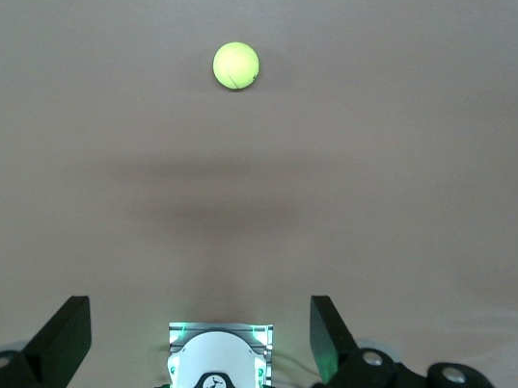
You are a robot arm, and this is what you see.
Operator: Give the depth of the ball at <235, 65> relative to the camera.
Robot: Roughly 52 cm from the viewpoint.
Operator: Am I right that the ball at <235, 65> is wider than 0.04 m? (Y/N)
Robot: Y
